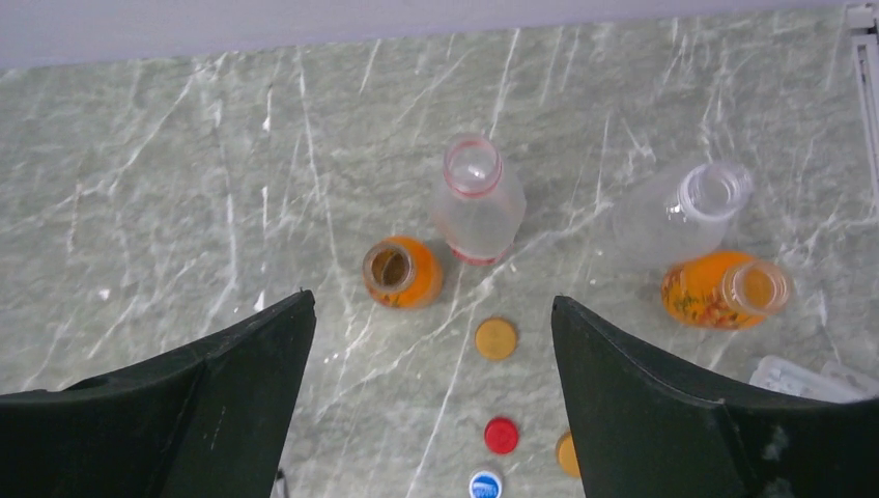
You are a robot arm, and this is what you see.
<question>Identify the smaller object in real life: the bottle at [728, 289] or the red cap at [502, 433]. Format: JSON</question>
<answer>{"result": "red cap"}</answer>
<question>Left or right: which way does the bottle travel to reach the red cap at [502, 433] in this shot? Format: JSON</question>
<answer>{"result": "left"}</answer>
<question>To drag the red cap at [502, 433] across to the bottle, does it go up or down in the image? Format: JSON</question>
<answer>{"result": "up"}</answer>
